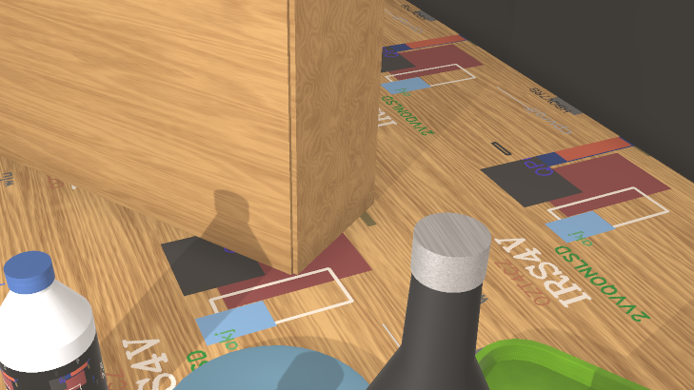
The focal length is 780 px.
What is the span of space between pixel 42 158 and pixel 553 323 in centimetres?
59.1

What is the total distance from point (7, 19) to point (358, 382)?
52.8 cm

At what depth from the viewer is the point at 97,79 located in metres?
0.776

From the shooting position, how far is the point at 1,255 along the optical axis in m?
0.773

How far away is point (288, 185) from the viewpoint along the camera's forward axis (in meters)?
0.705

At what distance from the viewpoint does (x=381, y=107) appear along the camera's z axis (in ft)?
3.523

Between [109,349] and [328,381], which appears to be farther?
[109,349]

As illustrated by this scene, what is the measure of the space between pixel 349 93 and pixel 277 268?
185 millimetres

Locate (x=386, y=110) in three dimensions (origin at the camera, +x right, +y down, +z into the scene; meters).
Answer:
(0.053, -0.115, 1.067)

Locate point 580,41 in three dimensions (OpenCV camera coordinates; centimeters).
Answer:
(31.0, -20.4, 105.1)

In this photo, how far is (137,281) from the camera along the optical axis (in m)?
0.745

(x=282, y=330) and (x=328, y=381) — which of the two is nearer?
(x=328, y=381)

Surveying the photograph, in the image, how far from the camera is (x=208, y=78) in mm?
696

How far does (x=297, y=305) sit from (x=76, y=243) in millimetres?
248

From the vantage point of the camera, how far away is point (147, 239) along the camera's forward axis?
0.803m

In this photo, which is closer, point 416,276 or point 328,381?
point 416,276

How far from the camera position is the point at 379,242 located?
31.88 inches
